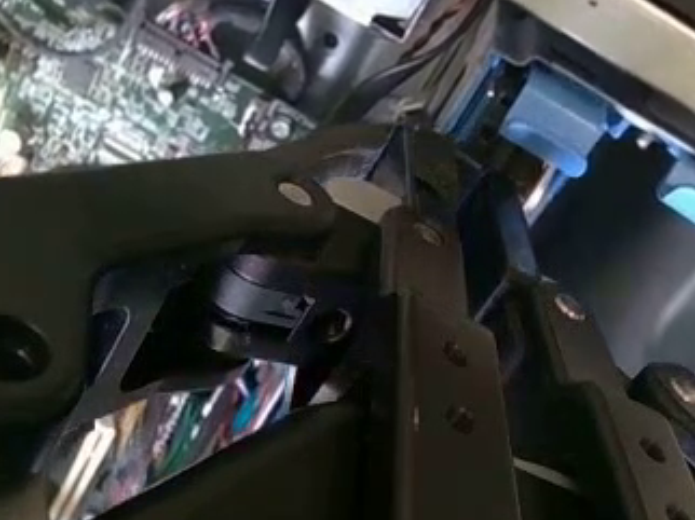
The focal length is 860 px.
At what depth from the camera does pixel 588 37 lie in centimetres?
12.8

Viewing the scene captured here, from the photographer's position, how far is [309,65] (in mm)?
301

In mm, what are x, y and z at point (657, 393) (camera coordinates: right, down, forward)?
(41, 18, 109)

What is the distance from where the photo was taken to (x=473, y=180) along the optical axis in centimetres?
14.9

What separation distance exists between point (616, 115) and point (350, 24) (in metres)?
0.163

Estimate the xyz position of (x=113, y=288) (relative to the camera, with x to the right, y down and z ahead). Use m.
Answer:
(-0.023, 0.003, 0.088)

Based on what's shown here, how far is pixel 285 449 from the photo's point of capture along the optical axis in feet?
0.263

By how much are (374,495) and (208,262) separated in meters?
0.037

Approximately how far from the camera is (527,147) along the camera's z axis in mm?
148

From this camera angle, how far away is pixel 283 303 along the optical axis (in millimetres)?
106

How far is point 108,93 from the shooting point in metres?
0.313

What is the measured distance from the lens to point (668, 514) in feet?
0.270

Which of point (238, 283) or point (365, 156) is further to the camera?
point (365, 156)

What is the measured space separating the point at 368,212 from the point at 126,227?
0.042 meters

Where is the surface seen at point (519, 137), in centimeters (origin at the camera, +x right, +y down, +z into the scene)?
(3.0, -2.1, 14.7)

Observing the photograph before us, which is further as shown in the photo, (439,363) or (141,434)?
(141,434)

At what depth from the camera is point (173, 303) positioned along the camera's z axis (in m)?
0.103

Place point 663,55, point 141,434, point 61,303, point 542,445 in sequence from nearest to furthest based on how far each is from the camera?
point 61,303, point 542,445, point 663,55, point 141,434

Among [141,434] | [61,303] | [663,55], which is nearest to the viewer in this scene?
[61,303]

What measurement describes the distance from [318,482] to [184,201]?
0.121 feet

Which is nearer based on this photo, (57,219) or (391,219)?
(57,219)

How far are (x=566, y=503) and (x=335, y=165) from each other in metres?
0.067
